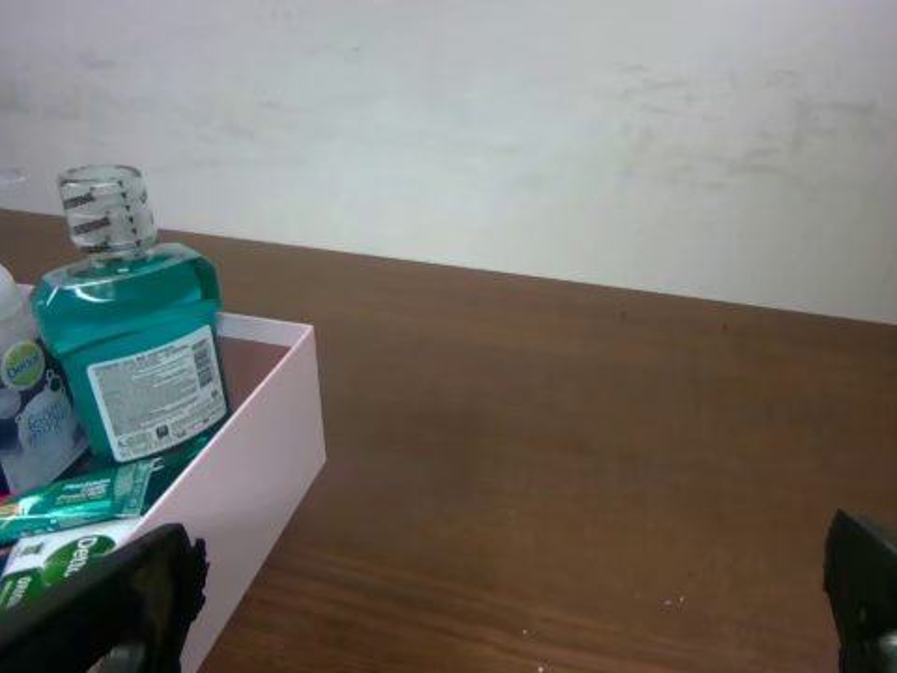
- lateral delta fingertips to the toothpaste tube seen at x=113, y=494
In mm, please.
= left by 175
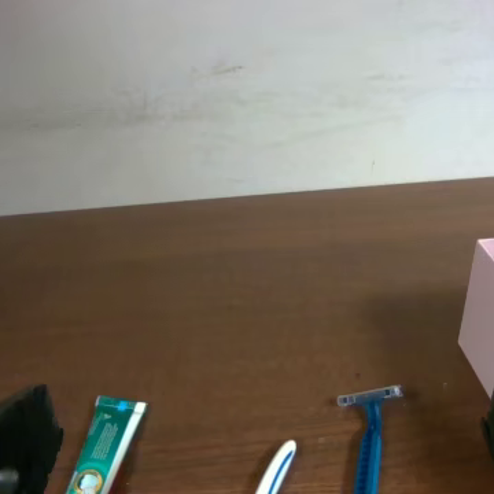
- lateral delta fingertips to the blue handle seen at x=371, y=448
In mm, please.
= right by 58
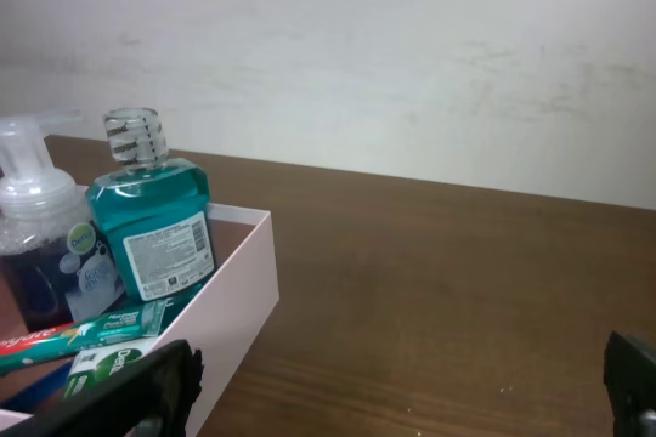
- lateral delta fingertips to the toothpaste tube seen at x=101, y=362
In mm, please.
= left by 189
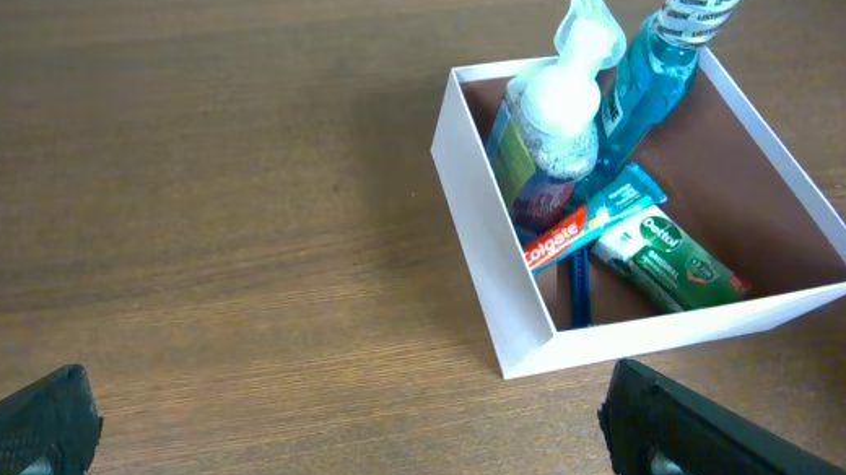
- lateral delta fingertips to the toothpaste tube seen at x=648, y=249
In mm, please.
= right by 202
